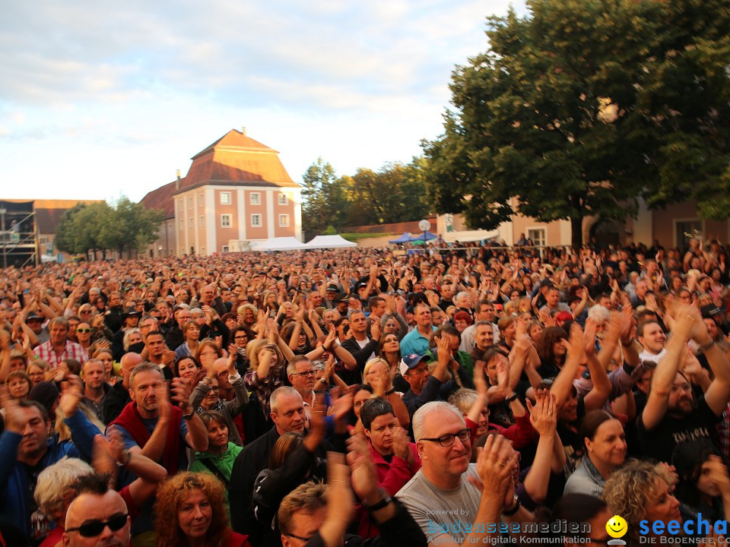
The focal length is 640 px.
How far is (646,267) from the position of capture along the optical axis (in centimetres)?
1155

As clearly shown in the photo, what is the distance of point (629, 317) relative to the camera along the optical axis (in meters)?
4.67

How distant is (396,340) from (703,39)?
1517 cm

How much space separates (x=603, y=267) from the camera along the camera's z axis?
1352 centimetres

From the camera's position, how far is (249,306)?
867cm

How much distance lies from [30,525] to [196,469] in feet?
2.97

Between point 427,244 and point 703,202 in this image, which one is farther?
point 427,244

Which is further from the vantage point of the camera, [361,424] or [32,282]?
[32,282]

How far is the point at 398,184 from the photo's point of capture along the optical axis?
226ft

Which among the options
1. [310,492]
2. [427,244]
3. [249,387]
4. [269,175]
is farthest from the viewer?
[269,175]

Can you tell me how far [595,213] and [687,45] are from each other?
553 cm

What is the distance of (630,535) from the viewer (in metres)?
2.73

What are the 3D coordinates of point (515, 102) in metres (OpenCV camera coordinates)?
(4.59, -5.21, 19.36)

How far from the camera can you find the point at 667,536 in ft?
9.25

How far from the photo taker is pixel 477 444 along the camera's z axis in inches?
139

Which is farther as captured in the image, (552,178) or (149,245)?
(149,245)

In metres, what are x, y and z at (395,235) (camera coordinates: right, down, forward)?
(2.79, -3.47, 57.66)

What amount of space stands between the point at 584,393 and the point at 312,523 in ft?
8.40

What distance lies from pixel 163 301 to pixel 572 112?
14.3 m

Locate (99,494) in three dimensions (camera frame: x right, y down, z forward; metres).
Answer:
(-1.18, 0.99, 2.86)

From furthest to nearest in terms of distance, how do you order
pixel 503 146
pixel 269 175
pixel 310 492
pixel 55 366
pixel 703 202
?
1. pixel 269 175
2. pixel 503 146
3. pixel 703 202
4. pixel 55 366
5. pixel 310 492

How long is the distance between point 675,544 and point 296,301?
8.21 metres

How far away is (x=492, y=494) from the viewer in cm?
238
